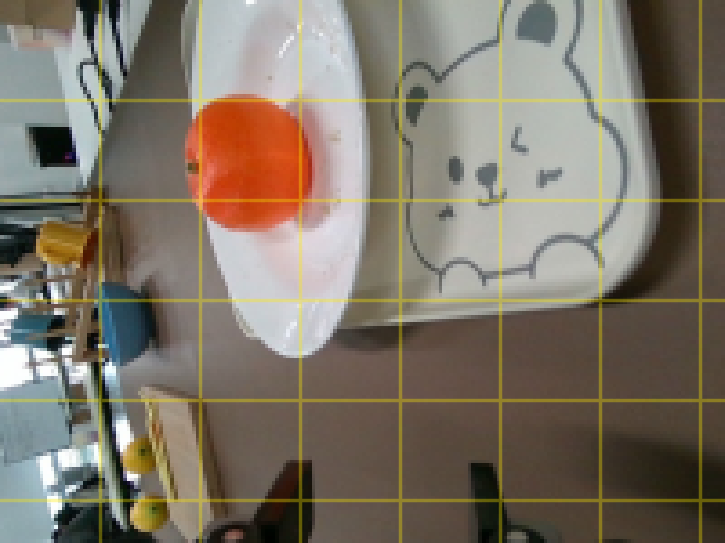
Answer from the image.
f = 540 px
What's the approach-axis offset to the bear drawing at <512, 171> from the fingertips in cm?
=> 4.6cm.
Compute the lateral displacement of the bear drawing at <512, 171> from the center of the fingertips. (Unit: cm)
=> Right by 4.3cm.
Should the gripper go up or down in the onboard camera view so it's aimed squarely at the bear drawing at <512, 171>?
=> Up.
